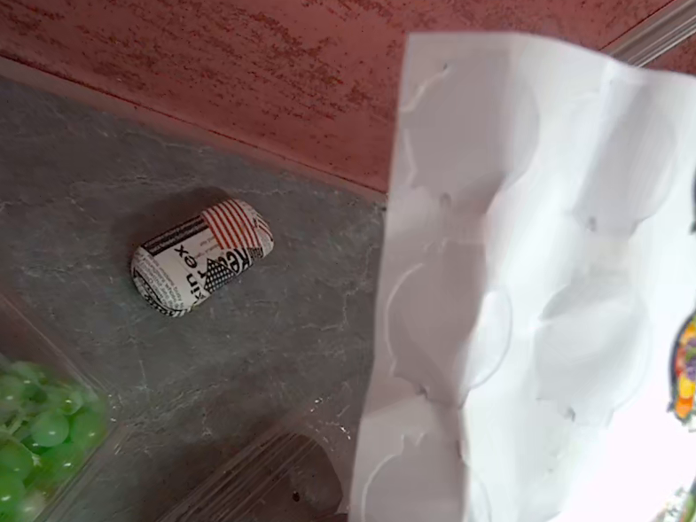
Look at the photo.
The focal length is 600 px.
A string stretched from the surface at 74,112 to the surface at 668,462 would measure 554 mm.
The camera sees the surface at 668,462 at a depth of 90 mm.
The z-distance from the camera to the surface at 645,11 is 718 mm.
